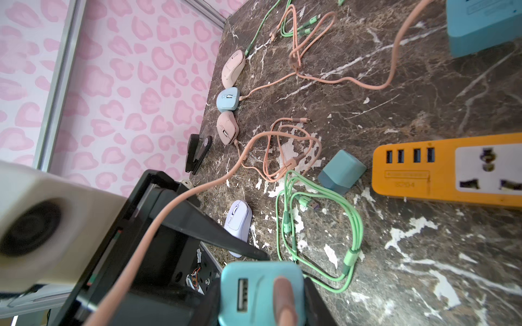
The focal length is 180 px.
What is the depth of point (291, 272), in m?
0.085
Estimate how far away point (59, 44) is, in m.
0.505
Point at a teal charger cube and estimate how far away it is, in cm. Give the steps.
Location: (345, 169)
Edge pixels: (328, 162), (353, 184)
Apparent size = sqrt((353 - 328)^2 + (184 - 162)^2) = 33 px
Actual size: about 4.0 cm
Distance = focal length * actual size / apparent size = 180 * 4.0 / 33 = 21.8 cm
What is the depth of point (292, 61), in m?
0.364
